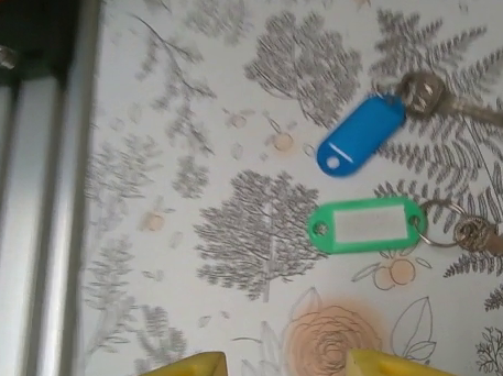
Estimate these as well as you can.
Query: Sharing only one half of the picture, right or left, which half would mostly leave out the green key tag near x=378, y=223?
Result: left
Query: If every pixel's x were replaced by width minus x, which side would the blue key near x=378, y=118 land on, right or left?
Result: left
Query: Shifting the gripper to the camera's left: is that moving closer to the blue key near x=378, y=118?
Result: no
